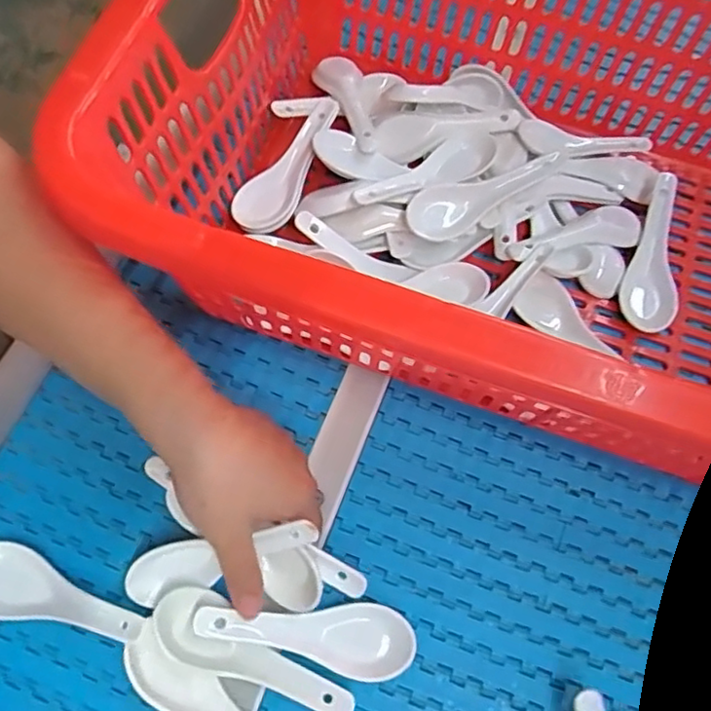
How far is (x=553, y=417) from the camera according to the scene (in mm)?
393

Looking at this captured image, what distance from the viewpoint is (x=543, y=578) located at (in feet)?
1.319

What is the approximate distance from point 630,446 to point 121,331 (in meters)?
0.315

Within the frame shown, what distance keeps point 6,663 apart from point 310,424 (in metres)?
0.227

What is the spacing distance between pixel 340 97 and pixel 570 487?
34.5cm

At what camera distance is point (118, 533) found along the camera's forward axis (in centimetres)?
39.8

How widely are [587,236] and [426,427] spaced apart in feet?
0.623

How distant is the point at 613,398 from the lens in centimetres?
26.4

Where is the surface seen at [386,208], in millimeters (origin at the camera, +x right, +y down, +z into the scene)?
(23, -109, 467)

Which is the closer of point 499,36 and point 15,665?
point 15,665

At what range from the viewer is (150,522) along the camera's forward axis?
0.401 meters

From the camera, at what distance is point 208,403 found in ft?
1.098

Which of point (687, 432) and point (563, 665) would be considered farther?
point (563, 665)

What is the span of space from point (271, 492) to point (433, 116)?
1.065 feet

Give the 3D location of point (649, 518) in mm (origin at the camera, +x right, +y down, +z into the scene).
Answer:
(196, 109, 420)

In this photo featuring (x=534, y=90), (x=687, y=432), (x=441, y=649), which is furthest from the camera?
(x=534, y=90)

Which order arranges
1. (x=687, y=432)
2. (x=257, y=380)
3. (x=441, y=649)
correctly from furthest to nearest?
1. (x=257, y=380)
2. (x=441, y=649)
3. (x=687, y=432)

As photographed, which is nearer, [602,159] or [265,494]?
[265,494]

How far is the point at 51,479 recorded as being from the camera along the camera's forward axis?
408 mm

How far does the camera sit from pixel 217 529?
13.05 inches

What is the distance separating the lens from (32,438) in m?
0.418

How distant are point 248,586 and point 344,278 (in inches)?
7.25

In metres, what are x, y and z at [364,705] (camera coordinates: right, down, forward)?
(0.005, 0.205, 0.368)
